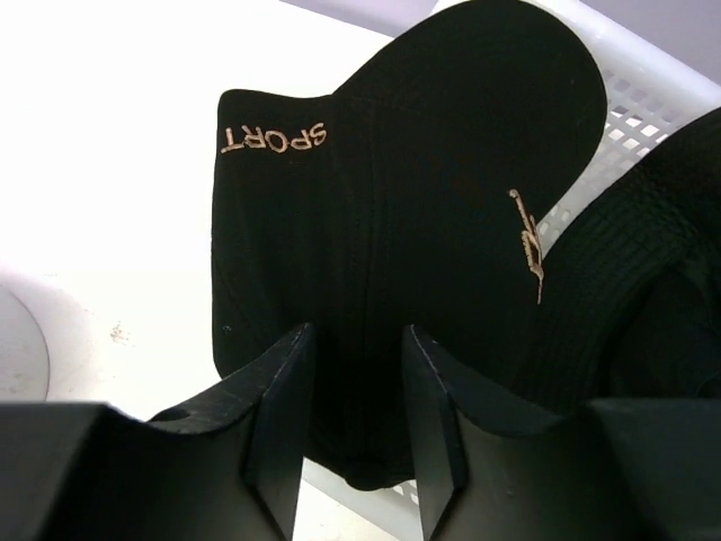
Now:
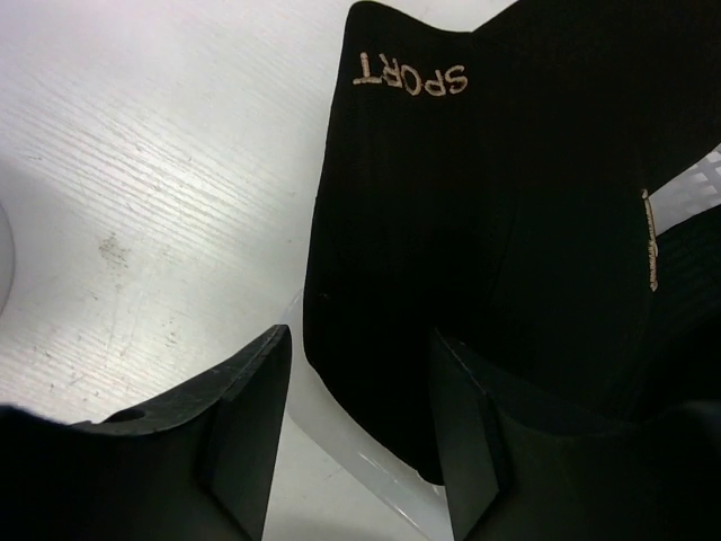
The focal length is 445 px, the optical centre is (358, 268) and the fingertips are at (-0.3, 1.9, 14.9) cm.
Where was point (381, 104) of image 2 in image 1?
[247, 163]
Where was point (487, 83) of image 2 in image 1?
[345, 132]
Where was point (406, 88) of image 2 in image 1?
[271, 148]
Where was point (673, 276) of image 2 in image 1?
[601, 249]
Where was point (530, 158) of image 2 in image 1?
[391, 185]
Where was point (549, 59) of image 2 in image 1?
[397, 102]
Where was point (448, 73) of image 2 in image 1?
[313, 130]
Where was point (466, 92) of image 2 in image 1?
[327, 142]
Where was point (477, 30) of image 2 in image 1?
[335, 92]
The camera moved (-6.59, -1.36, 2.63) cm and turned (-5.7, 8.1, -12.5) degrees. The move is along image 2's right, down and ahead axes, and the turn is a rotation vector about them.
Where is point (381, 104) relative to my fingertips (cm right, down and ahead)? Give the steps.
Match in image 1: (247, 163)
Lens distortion: small
With the camera's turn undone = (247, 163) rotated by (5.7, -8.1, 12.5) degrees = (206, 79)
Parallax in x = 206 - 381 = -175 px
Pixels from centre = 206 - 358 = -152 px
Depth = (focal length * move right - pixels from centre * move ahead) / parallax = (445 * (-6.59) - (-152) * 2.63) / (-175) = (-2932.55 - (-399.76)) / (-175) = -2532.79 / (-175) = 14.5 cm
Right of the camera = (x - centre x) * depth / focal length = (381 - 358) * 14.5 / 445 = 0.7 cm
Down from the camera = (y - centre y) * depth / focal length = (104 - 268) * 14.5 / 445 = -5.3 cm
From the fingertips = (right, down, depth) - fingertips = (0.7, -5.3, 14.5) - (-0.3, 1.9, 14.9) = (1.0, -7.2, -0.4) cm
If I closed now, would that point be between the fingertips? no
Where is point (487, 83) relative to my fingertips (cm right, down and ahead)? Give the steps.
Match in image 1: (345, 132)
Lens distortion: small
With the camera's turn undone = (345, 132) rotated by (5.7, -8.1, 12.5) degrees = (317, 74)
Parallax in x = 317 - 487 = -170 px
Pixels from centre = 317 - 358 = -41 px
Depth = (focal length * move right - pixels from centre * move ahead) / parallax = (445 * (-6.59) - (-41) * 2.63) / (-170) = (-2932.55 - (-107.83)) / (-170) = -2824.72 / (-170) = 16.6 cm
Right of the camera = (x - centre x) * depth / focal length = (487 - 358) * 16.6 / 445 = 4.8 cm
Down from the camera = (y - centre y) * depth / focal length = (83 - 268) * 16.6 / 445 = -6.9 cm
From the fingertips = (right, down, depth) - fingertips = (4.8, -6.9, 16.6) - (-0.3, 1.9, 14.9) = (5.1, -8.8, 1.7) cm
If I closed now, would that point be between the fingertips? no
